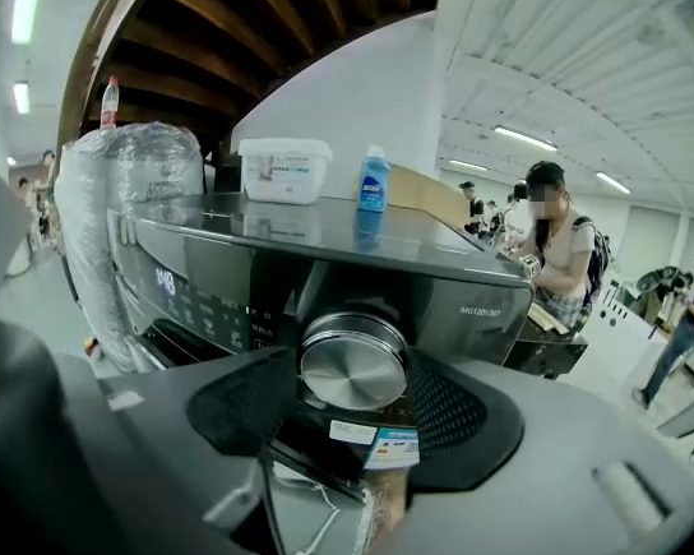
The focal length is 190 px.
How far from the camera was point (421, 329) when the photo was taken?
10.4 cm

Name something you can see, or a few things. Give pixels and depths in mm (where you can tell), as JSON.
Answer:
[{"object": "blue bottle", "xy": [374, 179], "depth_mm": 303}, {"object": "dark grey washing machine", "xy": [264, 250], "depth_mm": 107}, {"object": "white tub", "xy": [282, 169], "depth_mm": 282}, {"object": "lit display", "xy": [167, 281]}]

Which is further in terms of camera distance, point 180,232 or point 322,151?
point 322,151

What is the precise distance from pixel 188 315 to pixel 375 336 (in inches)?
6.36

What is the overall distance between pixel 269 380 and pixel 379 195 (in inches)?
12.42

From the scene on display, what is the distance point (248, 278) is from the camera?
0.375 ft

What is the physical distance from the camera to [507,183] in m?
3.801

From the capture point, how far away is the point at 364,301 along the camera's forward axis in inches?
4.11

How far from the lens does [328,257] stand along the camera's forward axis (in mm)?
102

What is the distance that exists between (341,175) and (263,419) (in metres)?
1.620

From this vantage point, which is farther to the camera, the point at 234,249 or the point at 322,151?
the point at 322,151

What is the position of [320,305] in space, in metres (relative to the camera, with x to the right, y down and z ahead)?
(-0.015, 0.016, 0.110)

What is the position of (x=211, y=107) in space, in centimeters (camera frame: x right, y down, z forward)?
(-110.2, -130.6, 99.2)

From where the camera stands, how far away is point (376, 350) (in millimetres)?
93

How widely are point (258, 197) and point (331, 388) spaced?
0.330 m

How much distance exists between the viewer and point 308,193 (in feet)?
0.995

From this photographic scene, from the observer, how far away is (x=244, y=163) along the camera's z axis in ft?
0.942

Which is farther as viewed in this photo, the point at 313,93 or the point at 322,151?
the point at 313,93
